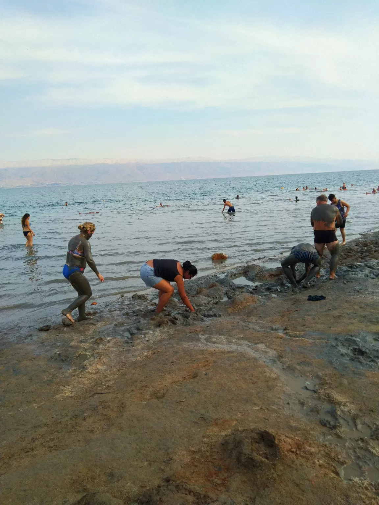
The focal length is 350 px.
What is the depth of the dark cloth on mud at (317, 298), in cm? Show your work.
Endpoints: (307, 298), (325, 298)
Physical size ≈ 35.8 cm
Apparent size = 325 - 307 = 18 px
Distance = focal length · physical size / apparent size = 350 · 35.8 / 18 = 696.1 cm
